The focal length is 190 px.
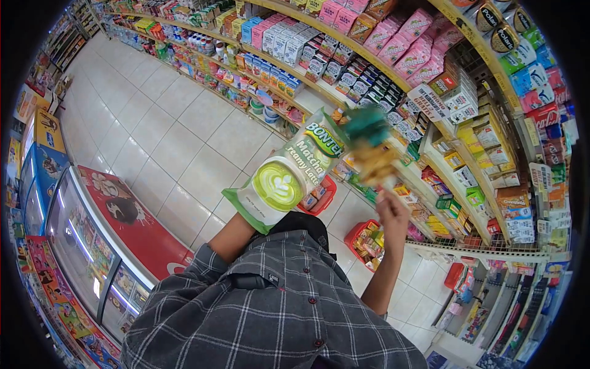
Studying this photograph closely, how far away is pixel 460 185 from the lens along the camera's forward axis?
1.954 feet

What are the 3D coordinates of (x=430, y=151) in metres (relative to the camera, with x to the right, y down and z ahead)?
(0.530, -0.139, 0.589)

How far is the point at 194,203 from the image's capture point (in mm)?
1205

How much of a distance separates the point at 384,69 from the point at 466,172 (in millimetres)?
548

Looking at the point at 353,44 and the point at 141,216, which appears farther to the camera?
the point at 141,216

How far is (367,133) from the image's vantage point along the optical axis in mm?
298

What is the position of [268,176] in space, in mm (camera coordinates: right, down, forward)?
(-47, -18, 336)

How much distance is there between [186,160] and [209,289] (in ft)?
4.15

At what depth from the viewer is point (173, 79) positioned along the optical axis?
1.21m

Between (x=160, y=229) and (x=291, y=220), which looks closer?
(x=291, y=220)

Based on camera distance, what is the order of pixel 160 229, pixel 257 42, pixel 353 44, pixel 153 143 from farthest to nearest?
pixel 153 143
pixel 160 229
pixel 257 42
pixel 353 44

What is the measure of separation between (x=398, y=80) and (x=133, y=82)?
2.12m

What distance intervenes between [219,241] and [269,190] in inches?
6.00

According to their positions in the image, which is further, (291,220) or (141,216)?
(141,216)

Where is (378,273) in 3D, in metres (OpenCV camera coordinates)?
(0.186, 0.192, 0.359)

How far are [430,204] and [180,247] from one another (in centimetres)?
142.9

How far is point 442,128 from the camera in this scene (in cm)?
42.7

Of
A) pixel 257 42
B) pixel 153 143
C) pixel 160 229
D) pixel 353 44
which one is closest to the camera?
pixel 353 44

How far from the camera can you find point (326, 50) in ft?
1.75

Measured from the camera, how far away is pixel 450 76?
0.988 ft

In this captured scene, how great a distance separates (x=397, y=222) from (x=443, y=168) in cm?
48.6

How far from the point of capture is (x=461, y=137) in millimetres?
398

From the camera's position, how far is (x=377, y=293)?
34.9 centimetres
